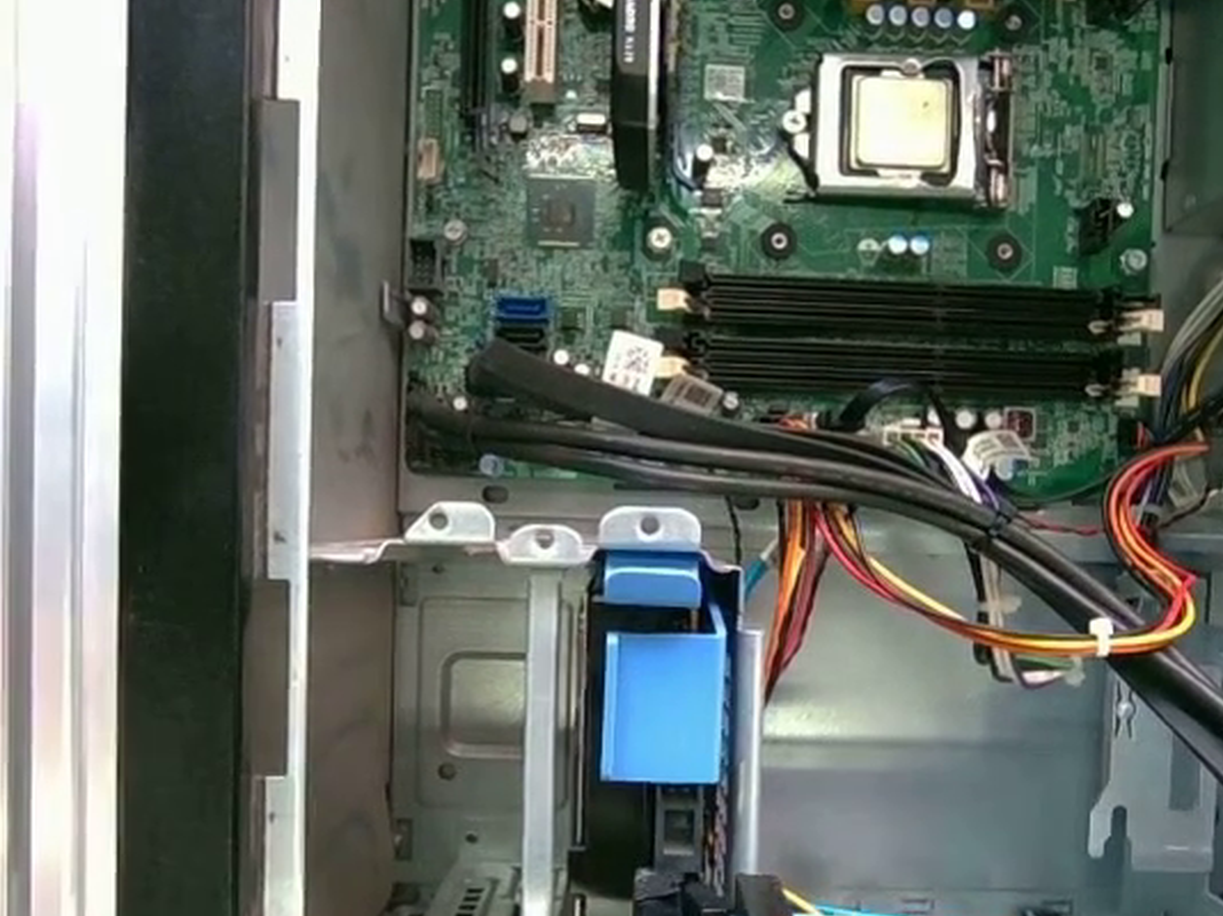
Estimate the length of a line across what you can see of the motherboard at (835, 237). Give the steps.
Real size ≈ 24.4 cm
Edges: (409, 229), (1151, 243)
Apparent size = √((1151 − 409)² + (243 − 229)²) = 742 px
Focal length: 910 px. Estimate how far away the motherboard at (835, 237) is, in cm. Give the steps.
Distance from the camera = focal length × real size ÷ apparent size = 910 × 24.4 ÷ 742 = 29.9 cm
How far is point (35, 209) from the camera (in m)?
0.30
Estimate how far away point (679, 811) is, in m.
0.16
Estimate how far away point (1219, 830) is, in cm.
30.6
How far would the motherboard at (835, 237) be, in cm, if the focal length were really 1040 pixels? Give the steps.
Distance from the camera = focal length × real size ÷ apparent size = 1040 × 24.4 ÷ 742 = 34.2 cm
